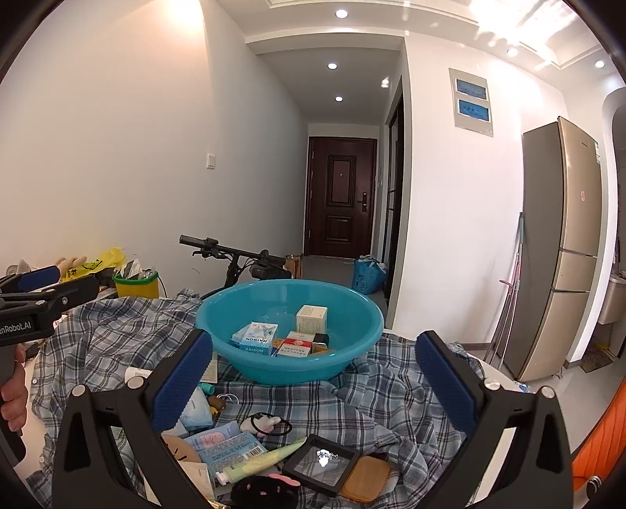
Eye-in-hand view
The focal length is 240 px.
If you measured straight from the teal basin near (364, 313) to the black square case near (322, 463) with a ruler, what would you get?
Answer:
Roughly 12.0 inches
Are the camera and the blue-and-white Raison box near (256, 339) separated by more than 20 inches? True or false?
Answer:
False
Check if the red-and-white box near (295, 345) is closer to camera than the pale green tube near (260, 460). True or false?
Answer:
False
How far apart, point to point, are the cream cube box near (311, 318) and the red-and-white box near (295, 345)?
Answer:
Roughly 2.8 inches
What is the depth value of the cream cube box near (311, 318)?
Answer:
Roughly 19.4 inches
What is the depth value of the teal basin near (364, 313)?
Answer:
Roughly 18.4 inches
